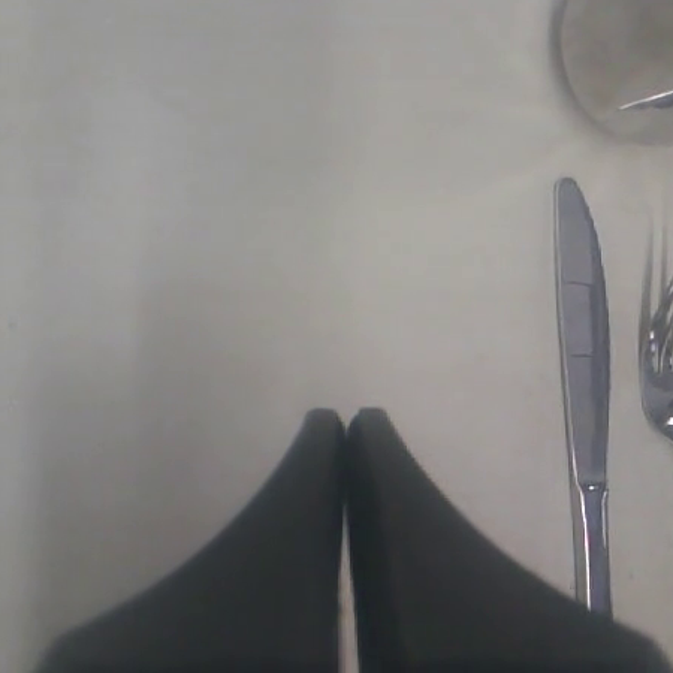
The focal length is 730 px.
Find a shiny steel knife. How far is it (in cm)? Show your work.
Position in the image: (582, 292)
Edge pixels: (564, 397), (608, 394)
Span in the image = √((608 − 564)² + (397 − 394)²) = 44 px
Real span ≈ 1.6 cm
Distance = focal length × real span ÷ span in the image = 730 × 1.6 ÷ 44 = 26.5 cm
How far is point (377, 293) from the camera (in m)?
0.23
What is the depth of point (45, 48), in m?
0.21
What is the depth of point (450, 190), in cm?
23.7
